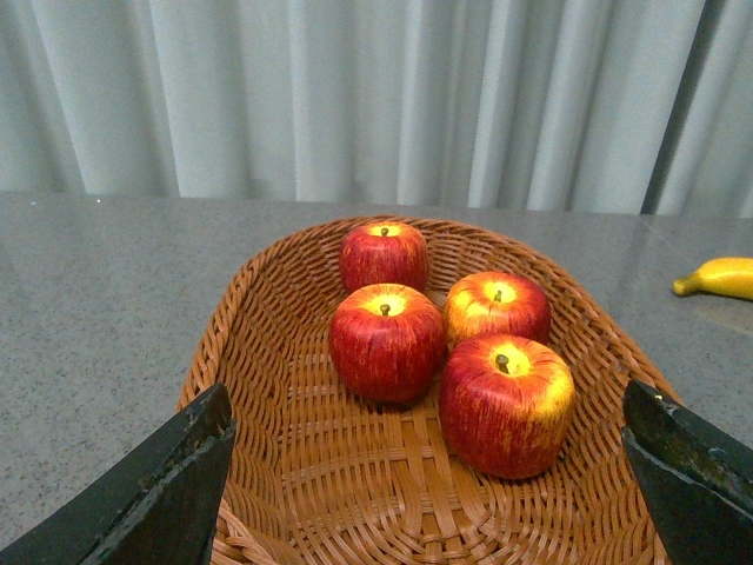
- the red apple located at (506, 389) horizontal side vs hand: right
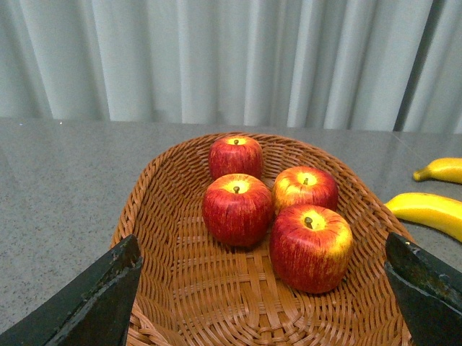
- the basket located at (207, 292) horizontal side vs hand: left
